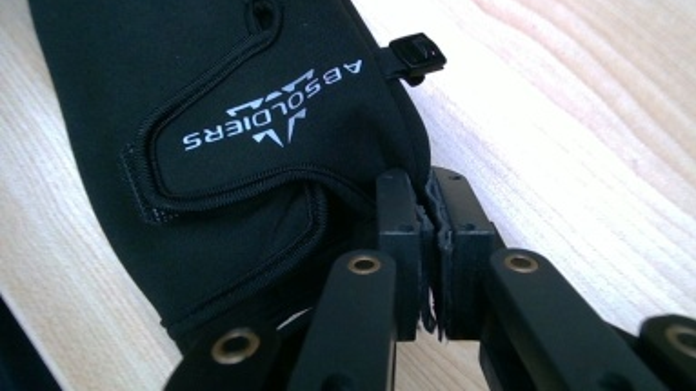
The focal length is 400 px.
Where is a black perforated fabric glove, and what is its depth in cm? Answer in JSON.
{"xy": [242, 117], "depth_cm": 9.5}
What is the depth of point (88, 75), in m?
0.10
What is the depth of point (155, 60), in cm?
10.2
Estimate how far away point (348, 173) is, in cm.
9.9
